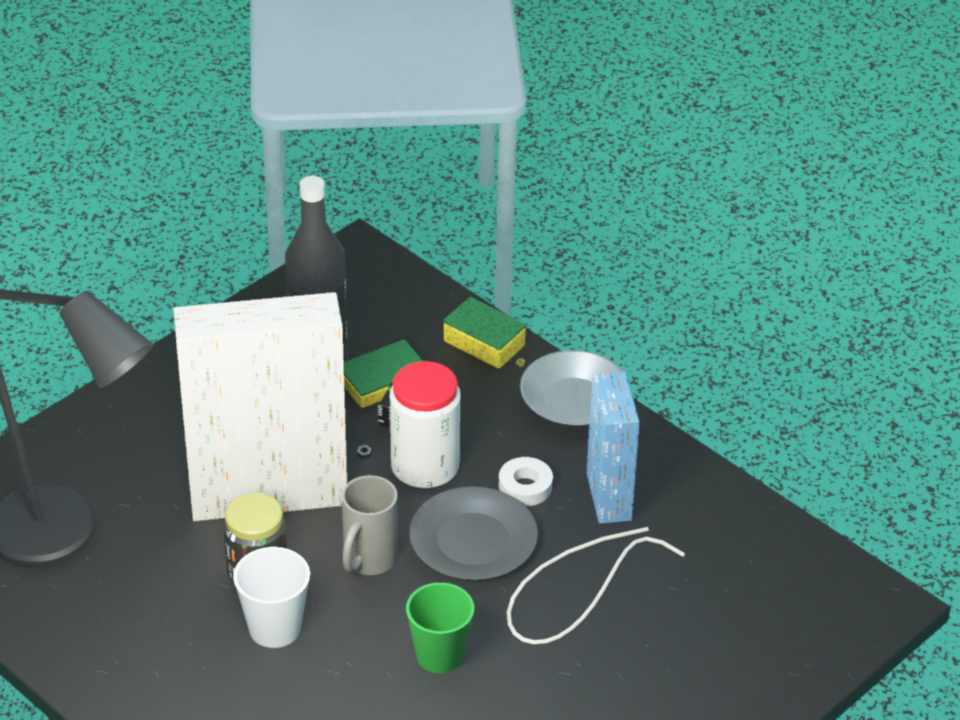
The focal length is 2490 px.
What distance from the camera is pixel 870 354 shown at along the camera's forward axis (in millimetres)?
4234

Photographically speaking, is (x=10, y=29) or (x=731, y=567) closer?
(x=731, y=567)

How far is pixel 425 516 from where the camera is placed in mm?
3061

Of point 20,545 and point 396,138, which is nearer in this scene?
point 20,545

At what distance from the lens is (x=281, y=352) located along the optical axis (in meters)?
2.90

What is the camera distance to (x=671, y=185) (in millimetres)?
4567

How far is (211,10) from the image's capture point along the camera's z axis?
4.96 m

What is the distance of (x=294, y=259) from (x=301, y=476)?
0.929 feet

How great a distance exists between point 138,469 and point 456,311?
1.571ft

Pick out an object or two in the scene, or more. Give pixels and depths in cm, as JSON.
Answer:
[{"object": "sponge", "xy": [484, 332], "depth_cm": 327.5}]

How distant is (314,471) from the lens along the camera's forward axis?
3042 mm

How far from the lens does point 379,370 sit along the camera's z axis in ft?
10.61

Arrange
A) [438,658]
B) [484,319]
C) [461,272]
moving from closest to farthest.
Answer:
[438,658]
[484,319]
[461,272]

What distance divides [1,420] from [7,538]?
3.595 feet

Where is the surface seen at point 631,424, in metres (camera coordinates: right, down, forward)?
(0.180, 0.077, 2.965)

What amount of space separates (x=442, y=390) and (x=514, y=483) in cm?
15.9

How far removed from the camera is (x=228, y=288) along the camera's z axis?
4.34 meters

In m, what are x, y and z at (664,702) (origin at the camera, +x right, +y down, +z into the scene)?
(0.212, 0.394, 2.865)
